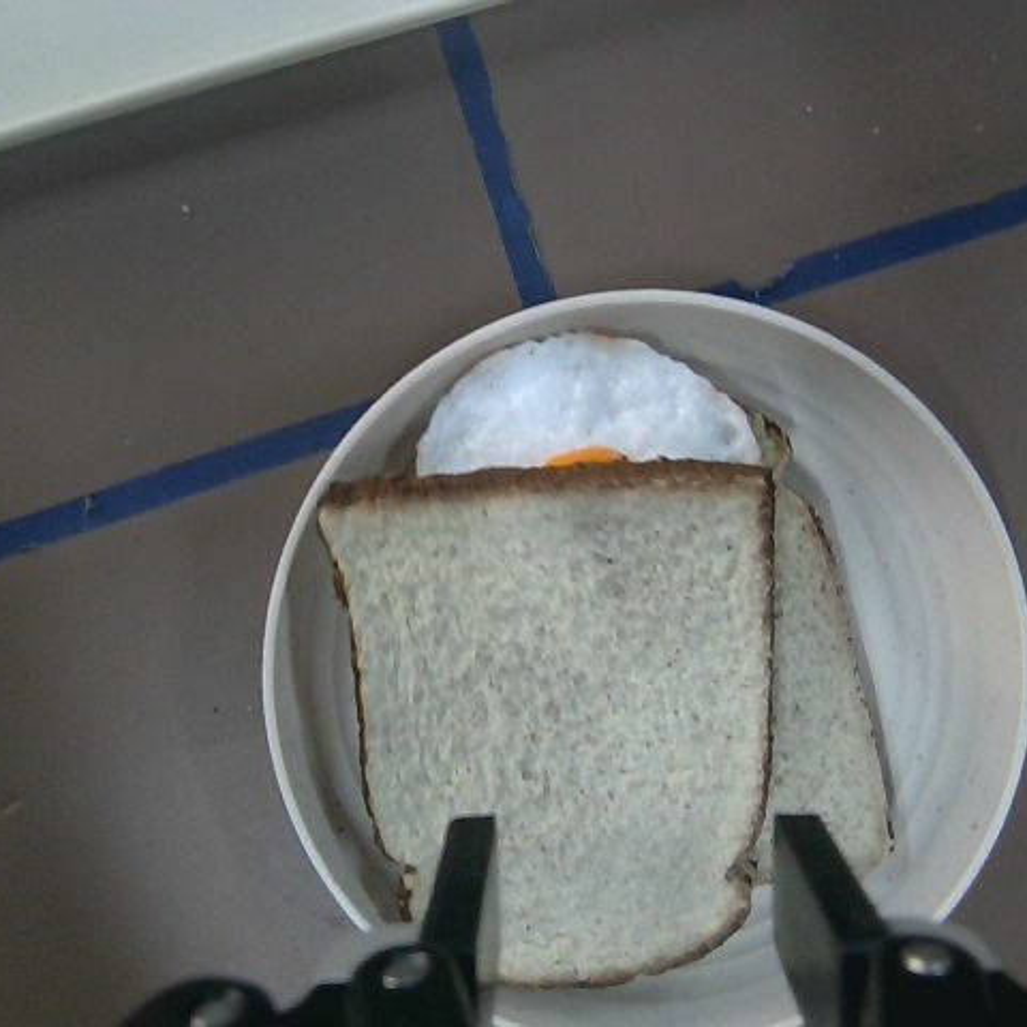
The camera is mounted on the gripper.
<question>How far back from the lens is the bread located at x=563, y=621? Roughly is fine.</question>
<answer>~24 cm.</answer>
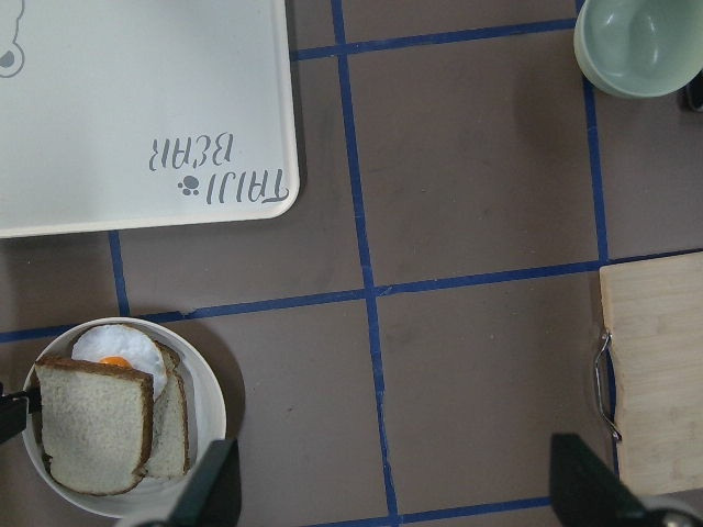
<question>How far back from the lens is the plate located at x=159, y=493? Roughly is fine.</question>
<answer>~52 cm.</answer>
